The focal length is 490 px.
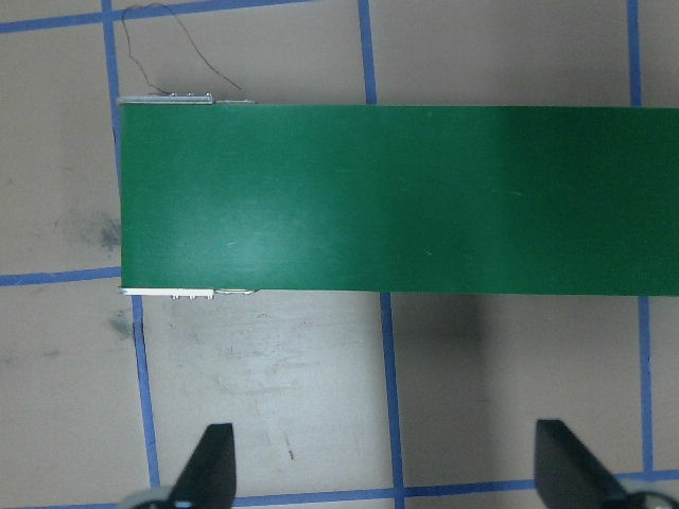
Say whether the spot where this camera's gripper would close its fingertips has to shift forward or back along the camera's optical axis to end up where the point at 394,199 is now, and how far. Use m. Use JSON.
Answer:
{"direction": "forward", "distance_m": 0.236}

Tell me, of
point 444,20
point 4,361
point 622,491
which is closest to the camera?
point 622,491

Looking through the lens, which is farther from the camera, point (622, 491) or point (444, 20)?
point (444, 20)

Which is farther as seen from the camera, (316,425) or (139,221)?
(316,425)

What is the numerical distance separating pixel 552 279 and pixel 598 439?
191mm

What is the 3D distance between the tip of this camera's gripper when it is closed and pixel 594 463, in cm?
6.5

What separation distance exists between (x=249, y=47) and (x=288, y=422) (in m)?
0.36

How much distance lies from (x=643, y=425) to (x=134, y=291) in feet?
1.58

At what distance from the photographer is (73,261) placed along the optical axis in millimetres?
478

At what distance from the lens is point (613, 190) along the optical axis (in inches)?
15.46

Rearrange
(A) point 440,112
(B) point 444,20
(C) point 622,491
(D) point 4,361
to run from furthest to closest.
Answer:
(D) point 4,361 > (B) point 444,20 > (A) point 440,112 > (C) point 622,491

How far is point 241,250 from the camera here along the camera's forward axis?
400 mm

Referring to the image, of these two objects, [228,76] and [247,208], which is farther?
[228,76]

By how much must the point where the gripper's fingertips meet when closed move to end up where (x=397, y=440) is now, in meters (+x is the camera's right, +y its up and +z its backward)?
(0.040, -0.123, -0.316)

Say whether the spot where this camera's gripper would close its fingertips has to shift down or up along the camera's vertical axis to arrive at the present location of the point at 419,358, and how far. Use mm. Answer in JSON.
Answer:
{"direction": "down", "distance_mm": 43}

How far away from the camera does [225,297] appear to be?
0.47 metres

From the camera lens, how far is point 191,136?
398 mm

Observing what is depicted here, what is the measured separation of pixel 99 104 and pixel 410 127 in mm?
299

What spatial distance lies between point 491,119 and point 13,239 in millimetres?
460

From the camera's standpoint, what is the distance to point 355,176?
0.40m

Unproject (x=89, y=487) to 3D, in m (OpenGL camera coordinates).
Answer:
(-0.255, -0.235, -0.490)

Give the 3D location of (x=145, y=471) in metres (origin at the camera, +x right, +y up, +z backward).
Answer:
(-0.197, -0.217, -0.487)

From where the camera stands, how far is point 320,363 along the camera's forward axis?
47.5 cm

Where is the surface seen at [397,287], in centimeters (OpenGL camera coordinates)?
(4.3, -2.8, -39.6)

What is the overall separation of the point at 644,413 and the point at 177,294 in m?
0.44

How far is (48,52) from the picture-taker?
0.47 metres

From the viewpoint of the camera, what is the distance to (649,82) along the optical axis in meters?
0.45
